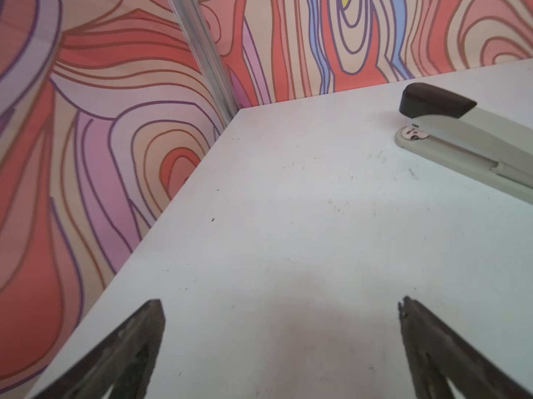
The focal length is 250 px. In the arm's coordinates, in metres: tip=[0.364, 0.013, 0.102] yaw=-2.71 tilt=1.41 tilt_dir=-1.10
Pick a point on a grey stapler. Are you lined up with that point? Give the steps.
Grey stapler: at (458, 135)
Where the gripper would land, going straight down: (319, 392)
Offset right in the picture ≈ 0.151 m
Offset up in the picture ≈ 0.147 m
Picture right, in the arm's axes = (cos(yaw), sin(yaw)) = (cos(-2.71), sin(-2.71)) = (-0.908, -0.418)
Picture up, in the arm's axes = (-sin(yaw), cos(yaw)) = (0.418, -0.908)
Move = offset right × picture right + offset up × picture up = 0.151 × (-0.908, -0.418) + 0.147 × (0.418, -0.908) = (-0.076, -0.197) m
New position = tip + move = (0.364, 0.013) + (-0.076, -0.197) = (0.288, -0.184) m
Length of the move = √((-0.076)² + (-0.197)²) = 0.211 m
Lined up (within 0.02 m)? 0.211 ≥ 0.02, so no
